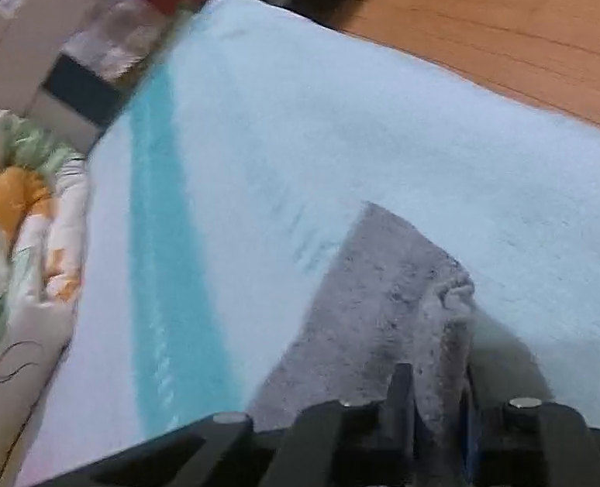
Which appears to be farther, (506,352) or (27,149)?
(27,149)

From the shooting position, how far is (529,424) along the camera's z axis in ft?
0.28

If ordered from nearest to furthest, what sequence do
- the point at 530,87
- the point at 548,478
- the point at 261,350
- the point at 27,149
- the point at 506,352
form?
the point at 548,478
the point at 506,352
the point at 261,350
the point at 530,87
the point at 27,149

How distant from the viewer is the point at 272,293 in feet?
0.85

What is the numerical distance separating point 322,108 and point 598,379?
232 millimetres

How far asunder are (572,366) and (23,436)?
659 mm

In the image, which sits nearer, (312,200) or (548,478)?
(548,478)

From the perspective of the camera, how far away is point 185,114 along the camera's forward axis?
0.60 metres

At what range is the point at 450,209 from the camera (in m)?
0.19

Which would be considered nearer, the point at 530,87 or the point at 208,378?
the point at 208,378

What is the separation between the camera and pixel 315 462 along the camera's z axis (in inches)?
2.98

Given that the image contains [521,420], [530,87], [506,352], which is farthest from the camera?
[530,87]

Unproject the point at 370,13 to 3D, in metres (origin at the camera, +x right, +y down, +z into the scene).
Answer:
(0.151, -0.556, 1.299)

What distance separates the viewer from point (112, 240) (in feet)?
1.94

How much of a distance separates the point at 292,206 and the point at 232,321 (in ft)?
0.21

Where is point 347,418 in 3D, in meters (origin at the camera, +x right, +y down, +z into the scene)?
(0.007, 0.030, 0.094)

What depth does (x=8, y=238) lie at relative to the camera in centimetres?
77.8

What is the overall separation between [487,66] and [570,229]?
0.81 meters

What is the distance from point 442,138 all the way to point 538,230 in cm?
7.1

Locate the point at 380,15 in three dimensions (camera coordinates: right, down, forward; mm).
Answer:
(169, -537, 1262)

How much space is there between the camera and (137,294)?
425mm

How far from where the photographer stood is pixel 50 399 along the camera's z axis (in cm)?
55.2

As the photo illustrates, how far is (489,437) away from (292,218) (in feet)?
0.66
